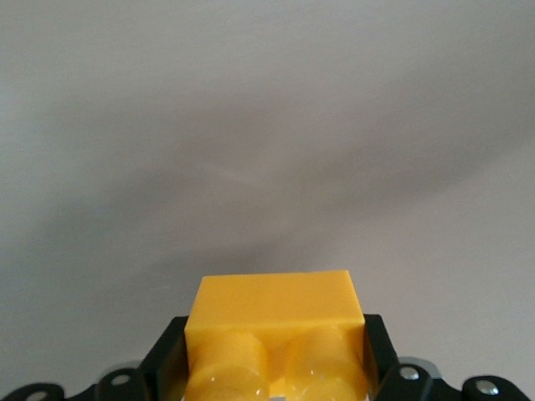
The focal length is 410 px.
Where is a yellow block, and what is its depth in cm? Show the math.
Pixel: (266, 336)
Edges: (187, 348), (361, 348)
Size in the image = 361 − 187 = 174 px
Actual size ≈ 5.9 cm
Depth = focal length × actual size / size in the image = 410 × 5.9 / 174 = 13.9 cm
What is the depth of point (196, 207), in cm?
24.6
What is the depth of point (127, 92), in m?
0.218
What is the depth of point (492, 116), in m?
0.262
